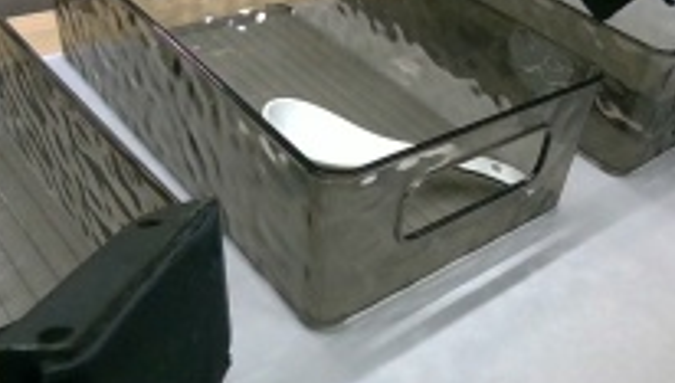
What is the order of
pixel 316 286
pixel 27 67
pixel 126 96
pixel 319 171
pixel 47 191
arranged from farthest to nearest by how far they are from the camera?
pixel 126 96, pixel 47 191, pixel 27 67, pixel 316 286, pixel 319 171

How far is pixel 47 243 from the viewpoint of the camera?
0.993 feet

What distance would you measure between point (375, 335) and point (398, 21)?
0.675 ft

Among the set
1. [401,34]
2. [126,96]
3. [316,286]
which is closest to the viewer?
[316,286]

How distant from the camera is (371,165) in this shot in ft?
0.770

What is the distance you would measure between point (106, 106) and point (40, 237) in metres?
0.106

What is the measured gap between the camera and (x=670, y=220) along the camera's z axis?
0.344 m

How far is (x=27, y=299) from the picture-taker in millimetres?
278

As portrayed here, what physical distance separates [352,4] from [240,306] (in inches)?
8.93

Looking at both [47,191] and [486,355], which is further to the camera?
[47,191]

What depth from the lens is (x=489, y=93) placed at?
0.367 m

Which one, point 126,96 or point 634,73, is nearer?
point 634,73

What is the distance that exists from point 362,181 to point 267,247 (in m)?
0.064

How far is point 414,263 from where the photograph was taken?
287mm

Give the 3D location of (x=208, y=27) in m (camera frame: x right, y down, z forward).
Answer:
(-0.080, -0.105, 0.469)

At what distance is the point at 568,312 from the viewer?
29.1cm

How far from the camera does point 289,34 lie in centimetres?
47.1

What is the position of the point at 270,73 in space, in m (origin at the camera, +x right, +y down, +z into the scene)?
(-0.038, -0.070, 0.429)

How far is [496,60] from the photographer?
1.169 ft

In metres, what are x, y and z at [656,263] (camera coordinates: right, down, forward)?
(0.151, 0.034, 0.318)

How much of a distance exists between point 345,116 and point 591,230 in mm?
148

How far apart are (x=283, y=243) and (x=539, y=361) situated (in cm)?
10.9

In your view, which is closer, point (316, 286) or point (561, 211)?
point (316, 286)
